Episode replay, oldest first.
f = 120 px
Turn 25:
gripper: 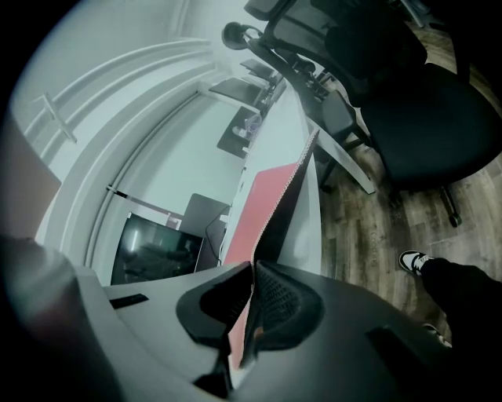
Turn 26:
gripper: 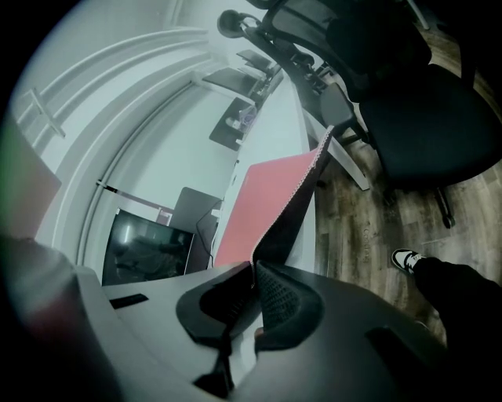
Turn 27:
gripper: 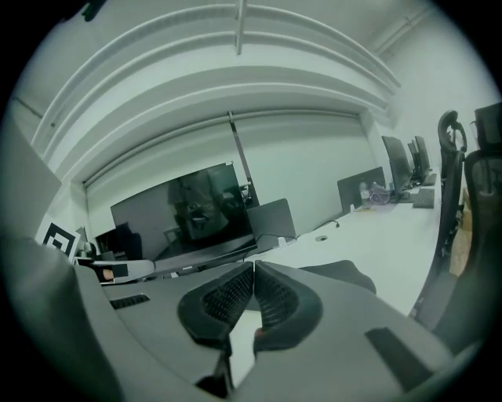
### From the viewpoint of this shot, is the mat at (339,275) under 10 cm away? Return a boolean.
false

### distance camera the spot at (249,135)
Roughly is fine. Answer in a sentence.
The depth is 94 cm.

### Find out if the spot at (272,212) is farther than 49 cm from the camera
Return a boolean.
true

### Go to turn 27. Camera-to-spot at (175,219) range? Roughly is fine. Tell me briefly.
42 cm.

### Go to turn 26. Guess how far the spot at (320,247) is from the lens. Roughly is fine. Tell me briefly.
Depth: 84 cm.

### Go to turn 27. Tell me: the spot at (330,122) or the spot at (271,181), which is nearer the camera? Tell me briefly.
Should be the spot at (271,181).

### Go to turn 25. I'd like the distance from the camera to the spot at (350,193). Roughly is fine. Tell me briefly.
Close to 79 cm.

